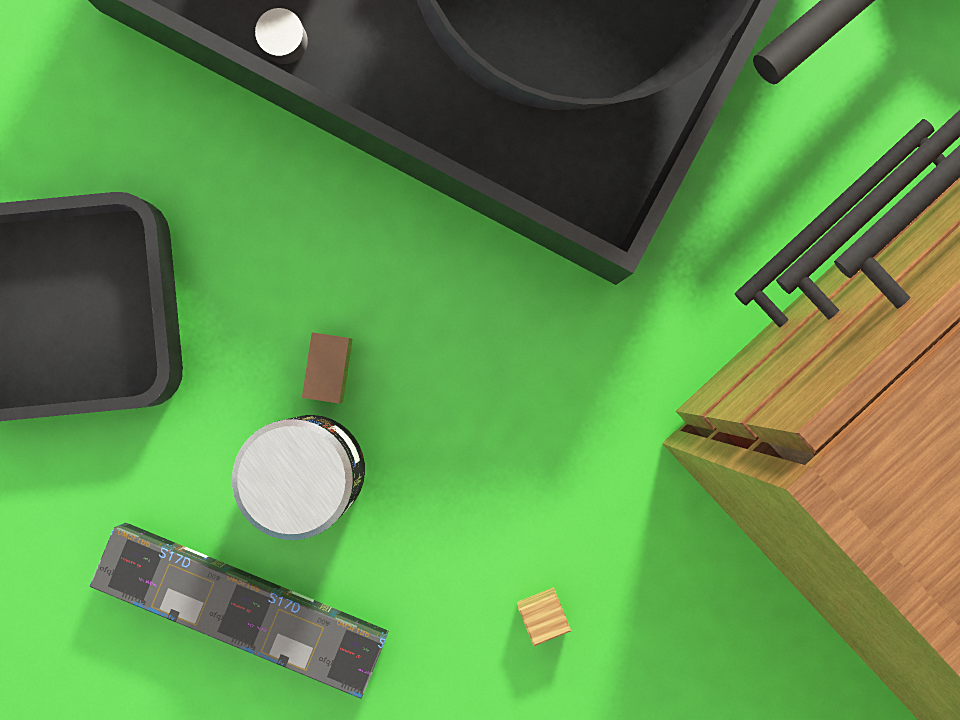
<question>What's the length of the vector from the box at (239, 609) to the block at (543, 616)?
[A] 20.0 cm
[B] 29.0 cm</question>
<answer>A</answer>
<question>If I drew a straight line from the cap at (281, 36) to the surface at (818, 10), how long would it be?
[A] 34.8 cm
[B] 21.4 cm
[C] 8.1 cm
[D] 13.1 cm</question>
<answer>A</answer>
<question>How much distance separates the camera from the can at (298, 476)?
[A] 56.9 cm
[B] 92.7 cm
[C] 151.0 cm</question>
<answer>B</answer>
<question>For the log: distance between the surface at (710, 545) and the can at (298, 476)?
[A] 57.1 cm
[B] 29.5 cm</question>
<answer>B</answer>
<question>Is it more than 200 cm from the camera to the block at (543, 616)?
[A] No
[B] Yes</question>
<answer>A</answer>
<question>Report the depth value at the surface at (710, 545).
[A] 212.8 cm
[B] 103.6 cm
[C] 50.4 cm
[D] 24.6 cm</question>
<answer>B</answer>
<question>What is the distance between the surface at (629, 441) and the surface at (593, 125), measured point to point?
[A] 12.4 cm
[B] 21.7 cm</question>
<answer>B</answer>
